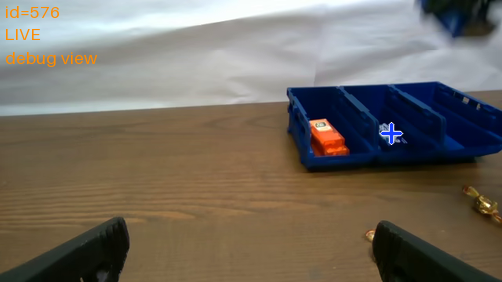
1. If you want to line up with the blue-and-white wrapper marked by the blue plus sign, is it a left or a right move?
Right
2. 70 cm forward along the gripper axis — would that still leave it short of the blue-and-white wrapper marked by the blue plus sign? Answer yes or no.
No
